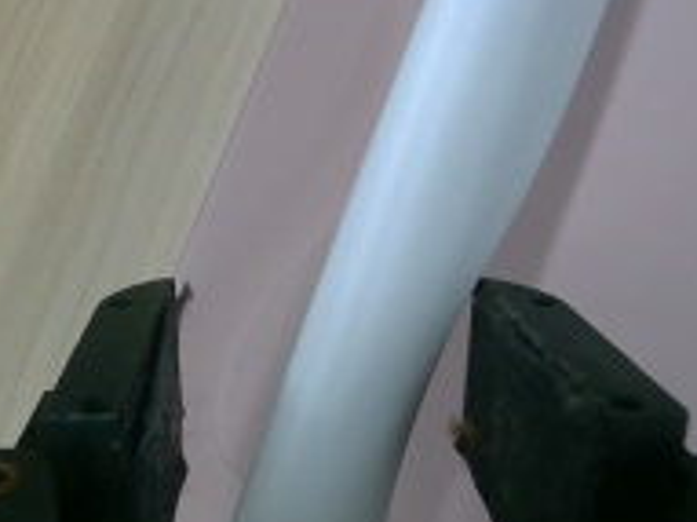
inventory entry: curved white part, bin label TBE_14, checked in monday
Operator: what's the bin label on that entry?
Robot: the bin label is TBE_14.
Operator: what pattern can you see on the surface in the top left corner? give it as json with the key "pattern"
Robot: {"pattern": "wood grain"}
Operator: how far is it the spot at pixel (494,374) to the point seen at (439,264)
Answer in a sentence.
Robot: That's roughly 15 millimeters.
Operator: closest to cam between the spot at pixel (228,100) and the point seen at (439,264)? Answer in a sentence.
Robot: The point seen at (439,264) is closer.
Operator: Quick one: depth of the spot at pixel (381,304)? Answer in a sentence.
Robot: That's 93 millimeters.
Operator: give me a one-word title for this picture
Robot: gripper
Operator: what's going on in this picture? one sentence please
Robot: two dark gripper jaws are on either side of a smooth, pale bluish-white curved object that lies over a pinkish surface, with light wood grain off to the left.
